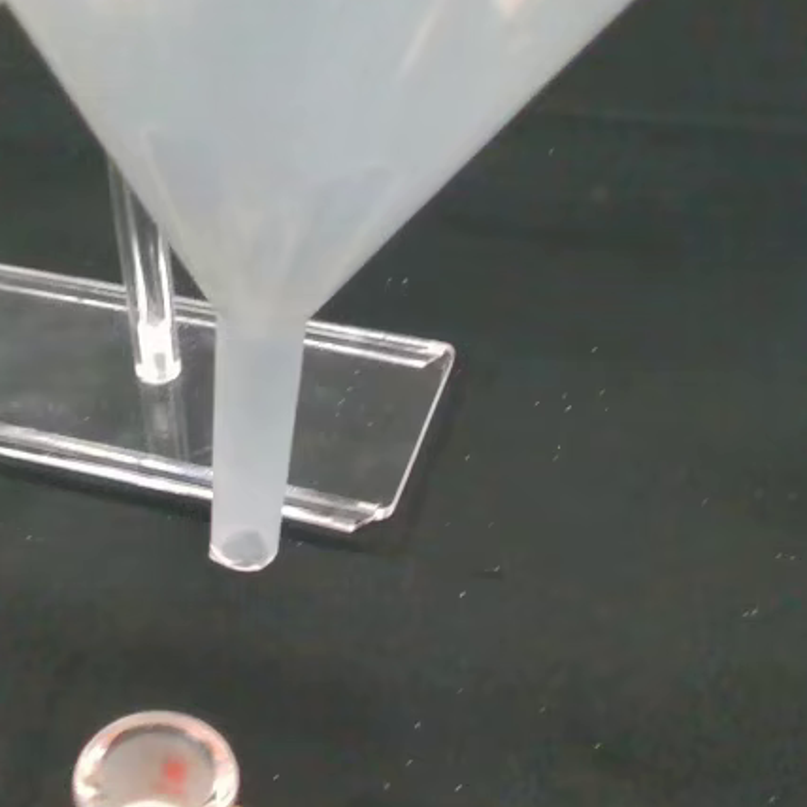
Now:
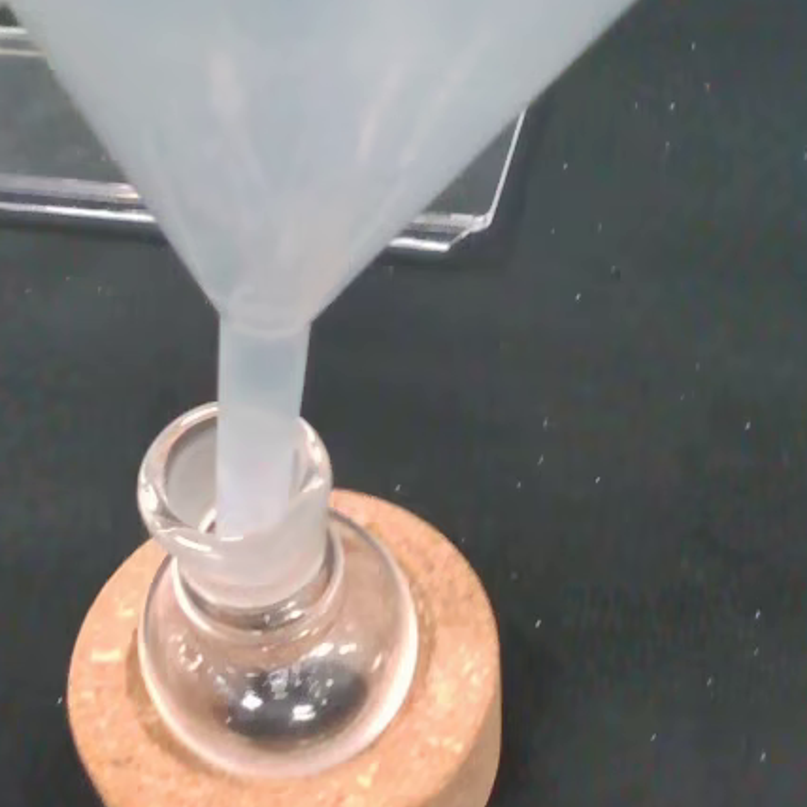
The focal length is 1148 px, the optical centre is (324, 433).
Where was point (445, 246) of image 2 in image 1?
[352, 528]
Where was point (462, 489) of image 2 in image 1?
[334, 785]
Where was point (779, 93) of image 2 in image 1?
[662, 408]
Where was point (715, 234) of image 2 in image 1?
[590, 545]
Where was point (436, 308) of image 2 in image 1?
[334, 591]
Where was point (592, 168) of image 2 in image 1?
[490, 465]
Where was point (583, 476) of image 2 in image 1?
[444, 782]
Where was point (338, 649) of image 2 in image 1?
out of view
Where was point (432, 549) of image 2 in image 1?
out of view
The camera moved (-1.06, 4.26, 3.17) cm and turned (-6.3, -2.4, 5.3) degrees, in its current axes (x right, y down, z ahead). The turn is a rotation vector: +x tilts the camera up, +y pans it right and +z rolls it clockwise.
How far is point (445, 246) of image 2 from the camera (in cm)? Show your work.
Match in image 1: (352, 528)
Lens distortion: small
With the camera's turn undone = (352, 528) rotated by (6.3, 2.4, -5.3) degrees = (403, 397)
Shift in y = 397 - 246 = 151 px
Pixels from centre = 397 - 433 = -36 px
Depth = (focal length × move down - pixels from centre × move ahead) / shift = (1148 × 4.26 - (-36) × 3.17) / 151 = (4890.48 - (-114.12)) / 151 = 5004.6 / 151 = 33.1 cm
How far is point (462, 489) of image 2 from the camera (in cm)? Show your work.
Match in image 1: (334, 785)
Lens distortion: small
With the camera's turn undone = (334, 785) rotated by (6.3, 2.4, -5.3) degrees = (407, 647)
Shift in y = 647 - 489 = 158 px
Pixels from centre = 647 - 433 = 214 px
Depth = (focal length × move down - pixels from centre × move ahead) / shift = (1148 × 4.26 - 214 × 3.17) / 158 = (4890.48 - 678.38) / 158 = 4212.1 / 158 = 26.7 cm
